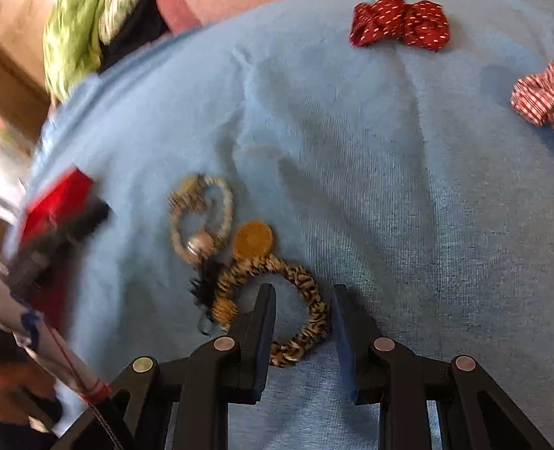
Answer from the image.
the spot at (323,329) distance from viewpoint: 11.7 centimetres
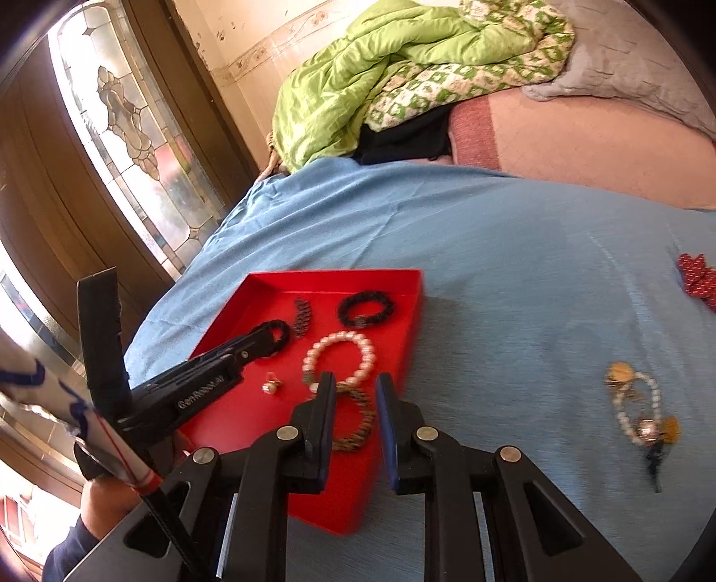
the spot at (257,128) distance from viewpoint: 98.3 centimetres
